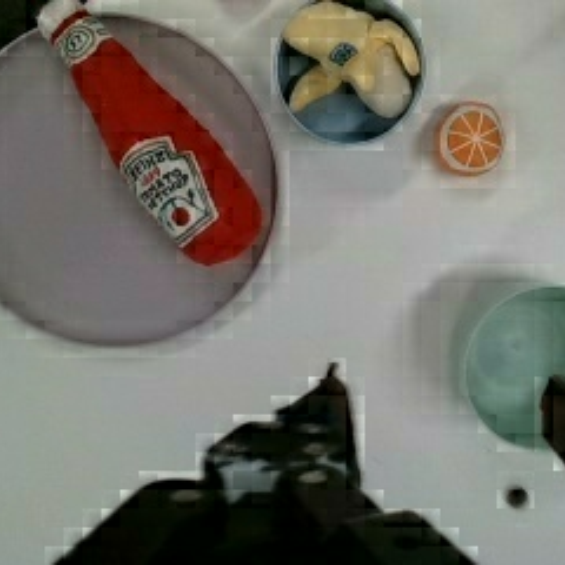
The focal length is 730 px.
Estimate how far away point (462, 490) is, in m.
0.575
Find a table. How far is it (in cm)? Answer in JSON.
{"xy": [92, 399], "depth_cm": 57.7}
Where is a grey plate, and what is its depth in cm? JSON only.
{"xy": [22, 222], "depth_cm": 57.0}
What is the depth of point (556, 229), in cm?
58.3
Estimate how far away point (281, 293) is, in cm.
58.0
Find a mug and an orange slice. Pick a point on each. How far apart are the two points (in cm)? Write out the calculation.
Mug: pixel (547, 359), depth ≈ 57.1 cm
Orange slice: pixel (472, 137), depth ≈ 56.7 cm
Offset in the image plane ≈ 18.3 cm
Depth offset = 57.1 - 56.7 = 0.4 cm
Total distance = sqrt(offset in the image plane^2 + depth offset^2) = sqrt(18.3^2 + 0.4^2) = 18.3 cm
